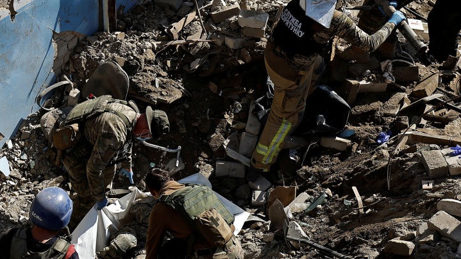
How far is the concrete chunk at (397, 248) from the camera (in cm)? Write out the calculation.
Endpoints: (385, 245), (413, 249)
Actual size ≈ 23.9 cm
Size in the image = sqrt((413 - 385)^2 + (249 - 245)^2) = 28 px
Focal length ≈ 520 px
Depth = focal length * actual size / size in the image = 520 * 23.9 / 28 = 443.9 cm
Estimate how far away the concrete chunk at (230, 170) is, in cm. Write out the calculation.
Endpoints: (214, 168), (246, 170)
Actual size ≈ 37.4 cm
Size in the image = sqrt((246 - 214)^2 + (170 - 168)^2) = 32 px
Depth = focal length * actual size / size in the image = 520 * 37.4 / 32 = 607.8 cm
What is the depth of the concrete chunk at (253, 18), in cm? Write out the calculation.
Endpoints: (237, 17), (267, 20)
Actual size ≈ 36.7 cm
Size in the image = sqrt((267 - 237)^2 + (20 - 17)^2) = 30 px
Depth = focal length * actual size / size in the image = 520 * 36.7 / 30 = 636.1 cm
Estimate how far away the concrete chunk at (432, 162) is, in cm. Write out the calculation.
Endpoints: (430, 150), (439, 177)
Actual size ≈ 28.2 cm
Size in the image = sqrt((439 - 430)^2 + (177 - 150)^2) = 28 px
Depth = focal length * actual size / size in the image = 520 * 28.2 / 28 = 523.7 cm
